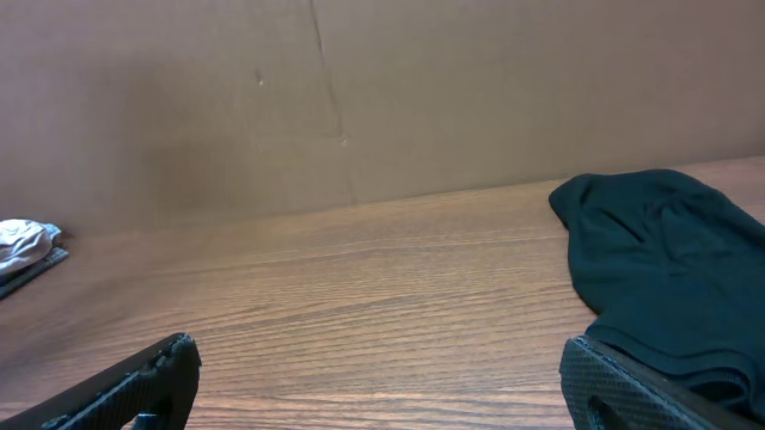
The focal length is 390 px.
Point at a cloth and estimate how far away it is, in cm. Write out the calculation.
Location: (28, 237)
Edge pixels: (30, 221), (30, 264)
Span in the image = 264 − 221 = 43 px
Actual span ≈ 6.8 cm
Depth = focal length × actual span ÷ span in the image = 390 × 6.8 ÷ 43 = 61.7 cm
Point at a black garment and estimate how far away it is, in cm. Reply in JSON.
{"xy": [667, 244], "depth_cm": 38.4}
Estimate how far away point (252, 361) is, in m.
0.365
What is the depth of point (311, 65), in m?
0.547
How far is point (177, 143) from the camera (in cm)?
62.7
